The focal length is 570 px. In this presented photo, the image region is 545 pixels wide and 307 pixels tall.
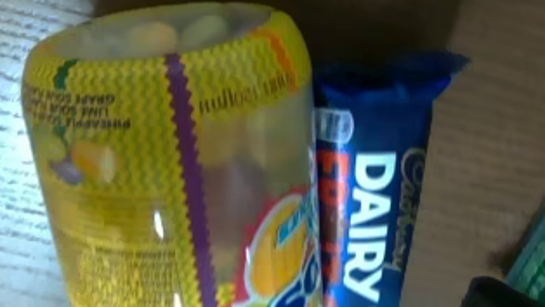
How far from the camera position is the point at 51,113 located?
0.294 feet

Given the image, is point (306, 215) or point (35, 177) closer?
point (306, 215)

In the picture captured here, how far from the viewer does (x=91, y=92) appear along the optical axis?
0.09m

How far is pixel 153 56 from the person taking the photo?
88 millimetres

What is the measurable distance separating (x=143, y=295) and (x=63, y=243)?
0.71 inches

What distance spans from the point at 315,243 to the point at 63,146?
0.06m

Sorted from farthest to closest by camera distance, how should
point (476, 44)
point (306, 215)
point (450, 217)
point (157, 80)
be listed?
point (450, 217), point (476, 44), point (306, 215), point (157, 80)

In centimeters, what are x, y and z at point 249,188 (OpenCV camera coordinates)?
(-0.4, 0.6, 9.6)

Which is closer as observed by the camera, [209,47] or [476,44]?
[209,47]

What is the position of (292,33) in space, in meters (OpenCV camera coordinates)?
(0.003, -0.022, 0.104)

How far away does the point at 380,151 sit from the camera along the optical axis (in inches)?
5.24

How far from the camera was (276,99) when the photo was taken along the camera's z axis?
96mm

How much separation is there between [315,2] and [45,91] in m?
0.07

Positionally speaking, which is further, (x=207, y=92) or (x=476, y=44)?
(x=476, y=44)

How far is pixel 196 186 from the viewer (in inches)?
3.63

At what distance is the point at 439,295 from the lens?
179 millimetres

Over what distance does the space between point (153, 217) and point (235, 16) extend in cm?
4.3

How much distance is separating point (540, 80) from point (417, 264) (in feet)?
0.20

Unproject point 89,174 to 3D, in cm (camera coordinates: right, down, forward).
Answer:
(-3.0, 0.4, 9.1)

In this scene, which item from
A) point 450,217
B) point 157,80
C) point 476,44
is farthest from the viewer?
point 450,217

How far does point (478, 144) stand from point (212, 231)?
0.298 feet

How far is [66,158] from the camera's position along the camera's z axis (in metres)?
0.09

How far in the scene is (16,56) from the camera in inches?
5.27
